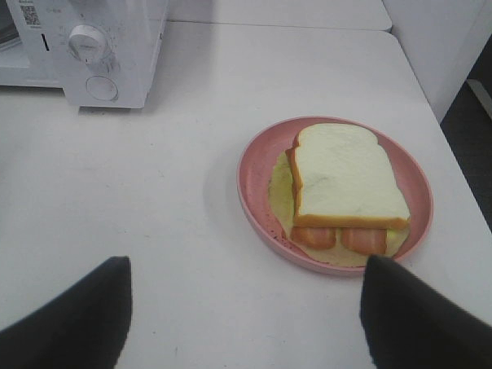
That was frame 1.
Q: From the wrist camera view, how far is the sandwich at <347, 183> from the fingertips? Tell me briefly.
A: About 29.9 centimeters.
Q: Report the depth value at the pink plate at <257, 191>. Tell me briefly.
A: Looks like 44.3 centimeters.
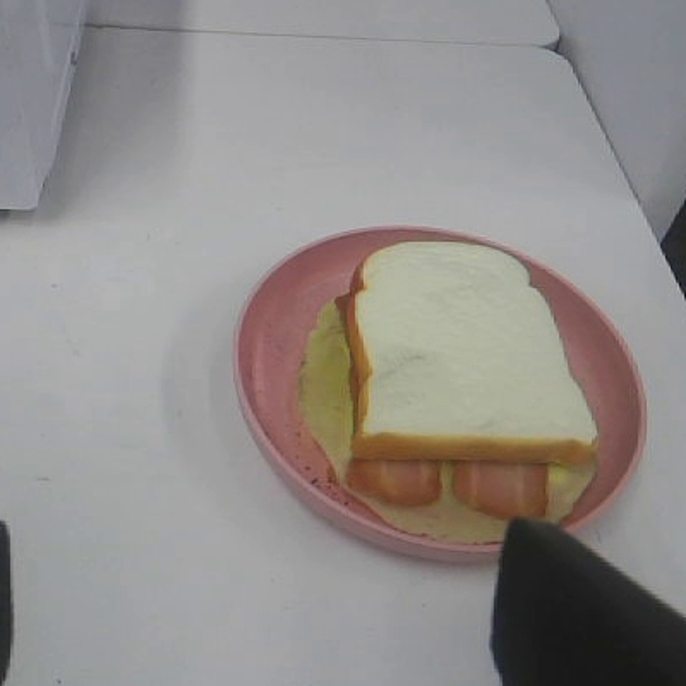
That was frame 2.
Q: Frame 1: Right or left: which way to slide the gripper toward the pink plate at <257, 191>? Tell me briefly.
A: Right!
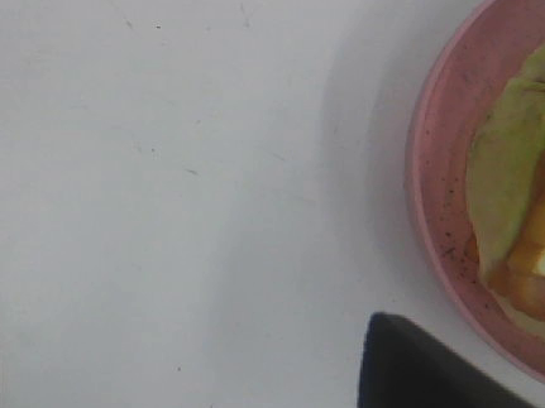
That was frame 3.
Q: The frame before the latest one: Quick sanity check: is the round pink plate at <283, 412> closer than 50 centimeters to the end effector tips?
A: yes
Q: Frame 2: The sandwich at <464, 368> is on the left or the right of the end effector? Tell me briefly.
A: Pretty sure it's right.
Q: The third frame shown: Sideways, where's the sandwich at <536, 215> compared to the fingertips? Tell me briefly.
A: For the sandwich at <536, 215>: 15.5 centimeters to the right.
